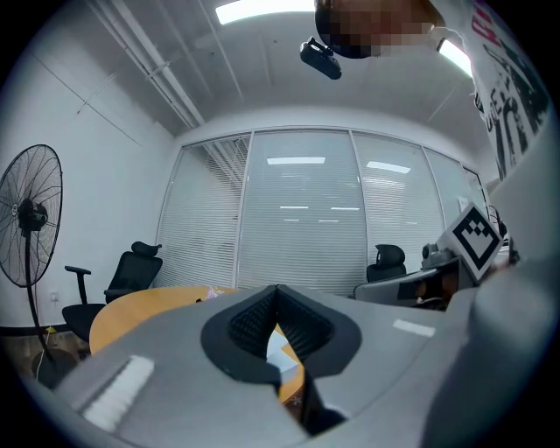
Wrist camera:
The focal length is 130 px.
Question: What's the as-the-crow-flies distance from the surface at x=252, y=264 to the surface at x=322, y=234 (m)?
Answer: 0.641 meters.

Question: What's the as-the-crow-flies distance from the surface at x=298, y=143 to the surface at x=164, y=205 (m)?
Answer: 1.764 meters.

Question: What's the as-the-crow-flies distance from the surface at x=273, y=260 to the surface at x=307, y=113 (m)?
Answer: 1.769 meters.

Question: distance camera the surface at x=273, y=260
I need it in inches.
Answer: 41.8 inches.

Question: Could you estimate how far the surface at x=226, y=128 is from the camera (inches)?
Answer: 58.1 inches.

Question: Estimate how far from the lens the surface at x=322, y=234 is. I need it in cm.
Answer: 105.7 centimeters.

